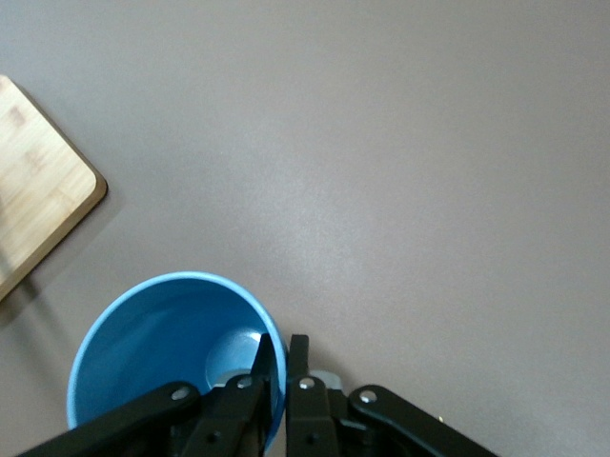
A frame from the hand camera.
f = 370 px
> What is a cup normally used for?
Holding drinks
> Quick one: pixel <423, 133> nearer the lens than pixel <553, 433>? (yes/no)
no
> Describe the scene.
A black gripper reaches in from the bottom edge, with one finger inside a blue cup and the other just outside it. The corner of a light wooden board shows at the left. Both rest on a plain grey surface that is otherwise mostly empty.
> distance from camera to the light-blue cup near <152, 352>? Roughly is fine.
About 7 inches.
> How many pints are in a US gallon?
There are eight US pints in a US gallon.
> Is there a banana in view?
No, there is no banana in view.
